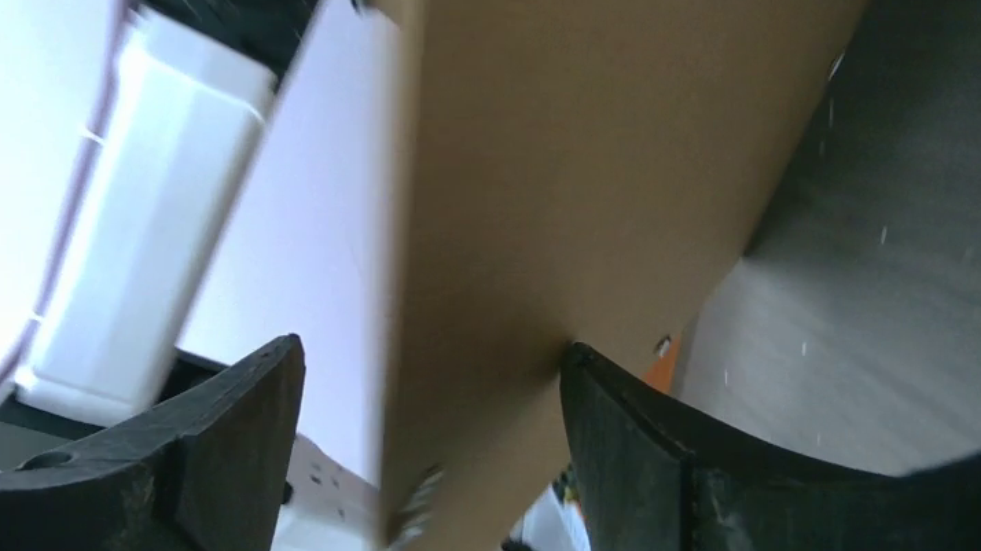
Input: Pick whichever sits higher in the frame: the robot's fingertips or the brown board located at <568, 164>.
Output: The brown board located at <568, 164>.
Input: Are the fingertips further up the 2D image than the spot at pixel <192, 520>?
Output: Yes.
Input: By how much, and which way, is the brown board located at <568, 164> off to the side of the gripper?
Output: Right 26 mm.
